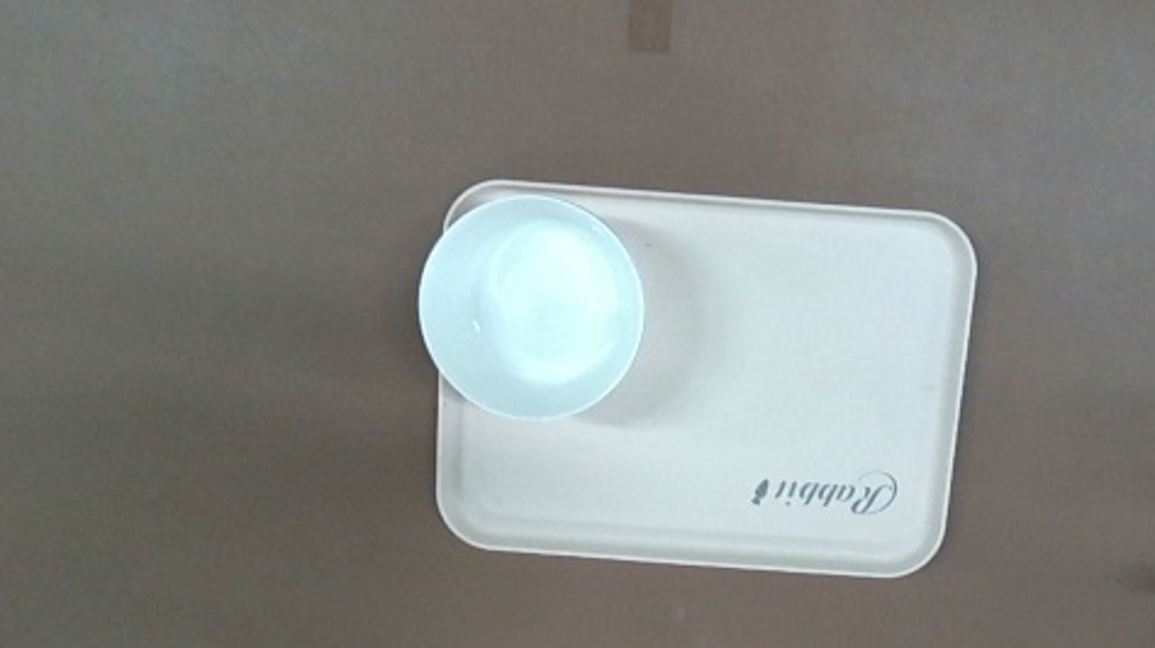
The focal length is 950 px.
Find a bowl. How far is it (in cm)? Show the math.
Location: (532, 303)
Edges: (420, 308), (644, 308)
Span in pixels = 644 - 420 = 224 px
Real span ~ 11.9 cm
Depth = focal length * real span / span in pixels = 950 * 11.9 / 224 = 50.5 cm
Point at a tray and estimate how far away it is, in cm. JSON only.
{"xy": [773, 386], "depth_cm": 56.2}
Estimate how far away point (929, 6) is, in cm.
52.5
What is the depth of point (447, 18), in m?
0.53
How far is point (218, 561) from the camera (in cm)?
58.6
